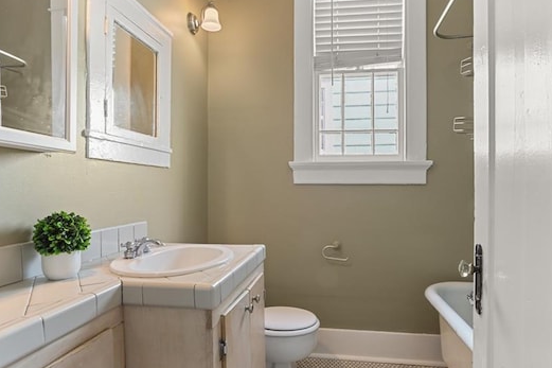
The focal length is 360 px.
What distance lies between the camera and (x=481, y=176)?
2.82ft

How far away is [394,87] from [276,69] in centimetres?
83

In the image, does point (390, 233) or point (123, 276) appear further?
point (390, 233)

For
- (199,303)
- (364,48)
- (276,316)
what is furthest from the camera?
(364,48)

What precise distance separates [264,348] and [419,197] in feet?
4.61

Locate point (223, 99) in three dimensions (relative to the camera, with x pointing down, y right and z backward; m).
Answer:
(-0.61, -0.38, -2.64)

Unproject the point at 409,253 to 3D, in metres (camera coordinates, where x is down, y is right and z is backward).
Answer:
(0.47, 0.90, -2.37)

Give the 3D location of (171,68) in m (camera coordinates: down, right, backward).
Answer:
(-0.66, -0.60, -2.11)

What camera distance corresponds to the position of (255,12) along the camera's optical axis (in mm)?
2592

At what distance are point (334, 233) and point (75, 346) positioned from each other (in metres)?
1.84

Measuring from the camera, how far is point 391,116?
2458 mm

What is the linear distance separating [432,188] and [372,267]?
0.66 metres

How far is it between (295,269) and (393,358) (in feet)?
2.89

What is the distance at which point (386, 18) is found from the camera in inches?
96.3

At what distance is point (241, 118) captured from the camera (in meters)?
2.61

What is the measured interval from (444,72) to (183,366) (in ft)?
7.44

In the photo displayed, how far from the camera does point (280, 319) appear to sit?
6.62 ft

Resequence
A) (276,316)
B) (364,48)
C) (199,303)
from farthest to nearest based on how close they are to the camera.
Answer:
(364,48) → (276,316) → (199,303)

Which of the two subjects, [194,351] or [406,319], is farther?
[406,319]

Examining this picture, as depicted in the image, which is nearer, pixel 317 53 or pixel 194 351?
pixel 194 351

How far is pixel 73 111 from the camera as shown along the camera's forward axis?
4.34 ft

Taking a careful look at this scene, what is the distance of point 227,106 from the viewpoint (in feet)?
8.62

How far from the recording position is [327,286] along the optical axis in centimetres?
247
